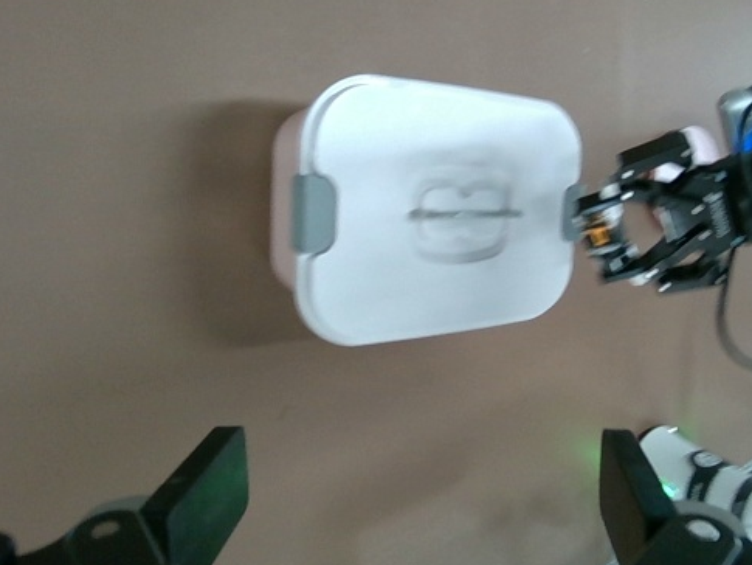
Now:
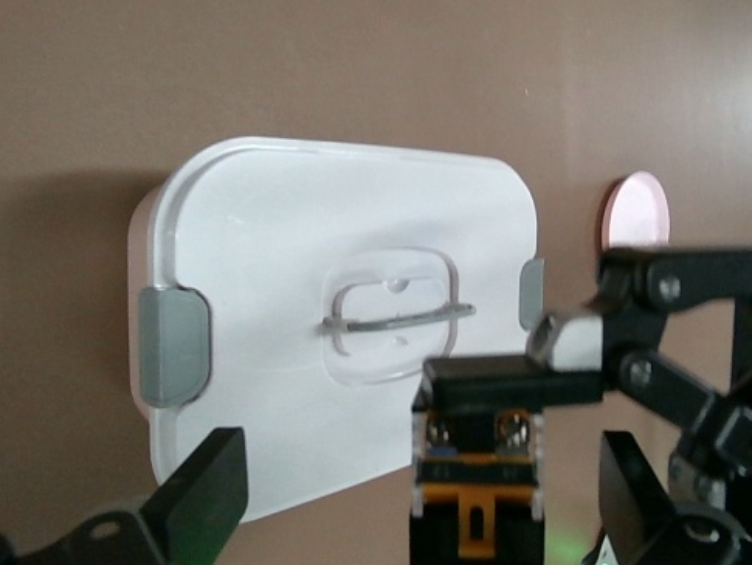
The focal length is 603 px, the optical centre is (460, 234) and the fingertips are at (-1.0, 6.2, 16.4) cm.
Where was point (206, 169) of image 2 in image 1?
[339, 95]
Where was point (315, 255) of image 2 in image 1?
[408, 163]
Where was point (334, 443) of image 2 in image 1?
[415, 300]
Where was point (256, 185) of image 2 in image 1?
[370, 109]
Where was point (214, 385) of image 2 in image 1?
[338, 243]
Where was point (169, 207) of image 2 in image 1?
[313, 119]
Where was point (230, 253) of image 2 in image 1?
[351, 156]
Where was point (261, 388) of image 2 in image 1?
[368, 251]
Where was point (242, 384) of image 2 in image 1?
[356, 246]
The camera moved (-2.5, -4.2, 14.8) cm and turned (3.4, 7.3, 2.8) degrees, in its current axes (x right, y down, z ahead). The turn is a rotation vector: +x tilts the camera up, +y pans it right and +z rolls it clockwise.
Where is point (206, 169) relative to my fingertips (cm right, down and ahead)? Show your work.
In image 1: (339, 95)
Lens distortion: small
Corrected for the turn = (339, 95) rotated by (-3.4, -7.3, -2.8) degrees = (252, 136)
Shift in x = 252 - 206 = 46 px
Pixels from centre = 252 - 460 = -208 px
Depth = (focal length * move right - pixels from centre * move ahead) / shift = (603 * (-2.5) - (-208) * 14.8) / 46 = (-1507.5 - (-3078.4)) / 46 = 1570.9 / 46 = 34.1 cm
Right of the camera = (x - centre x) * depth / focal length = (206 - 460) * 34.1 / 603 = -14.4 cm
Down from the camera = (y - centre y) * depth / focal length = (169 - 234) * 34.1 / 603 = -3.7 cm
From the fingertips = (right, down, depth) - fingertips = (-14.4, -3.7, 34.1) - (-1.0, 6.2, 16.4) = (-13.4, -9.9, 17.7) cm
Is that point where the fingertips would close? no
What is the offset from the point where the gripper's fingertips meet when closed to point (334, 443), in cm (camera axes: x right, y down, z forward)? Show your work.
In image 1: (415, 300)
Lens distortion: small
Corrected for the turn = (415, 300) rotated by (-3.4, -7.3, -2.8) degrees = (340, 342)
Shift in y = 342 - 443 = -101 px
Pixels from centre = 342 - 234 = 108 px
Depth = (focal length * move down - pixels from centre * move ahead) / shift = (603 * (-4.2) - 108 * 14.8) / (-101) = (-2532.6 - 1598.4) / (-101) = -4131 / (-101) = 40.9 cm
Right of the camera = (x - centre x) * depth / focal length = (334 - 460) * 40.9 / 603 = -8.5 cm
Down from the camera = (y - centre y) * depth / focal length = (443 - 234) * 40.9 / 603 = 14.2 cm
From the fingertips = (right, down, depth) - fingertips = (-8.5, 14.2, 40.9) - (-1.0, 6.2, 16.4) = (-7.5, 8.0, 24.5) cm
Is that point where the fingertips would close? no
